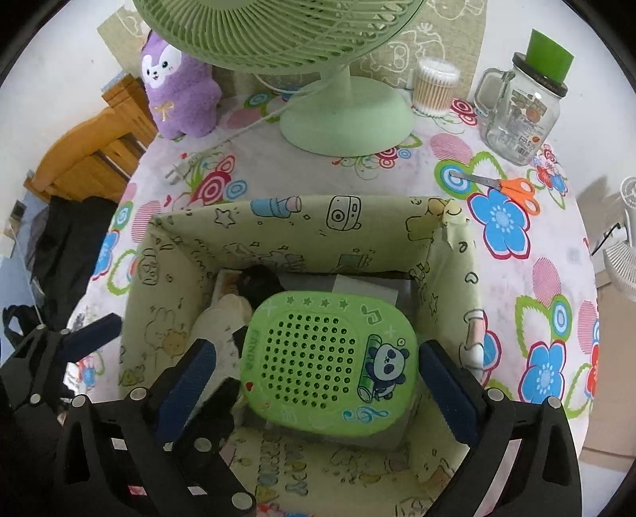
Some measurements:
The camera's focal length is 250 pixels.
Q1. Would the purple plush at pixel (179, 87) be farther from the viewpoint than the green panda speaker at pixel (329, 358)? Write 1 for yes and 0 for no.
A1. 1

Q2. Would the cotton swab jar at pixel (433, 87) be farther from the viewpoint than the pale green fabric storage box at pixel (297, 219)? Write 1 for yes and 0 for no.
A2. 1

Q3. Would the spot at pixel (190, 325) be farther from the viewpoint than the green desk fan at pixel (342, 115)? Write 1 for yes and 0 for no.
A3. 0

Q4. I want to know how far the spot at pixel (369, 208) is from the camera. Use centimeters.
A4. 11.3 cm.

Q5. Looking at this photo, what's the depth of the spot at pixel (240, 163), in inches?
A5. 10.6 in.

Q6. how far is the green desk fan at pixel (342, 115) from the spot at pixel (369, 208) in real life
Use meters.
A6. 0.198 m.

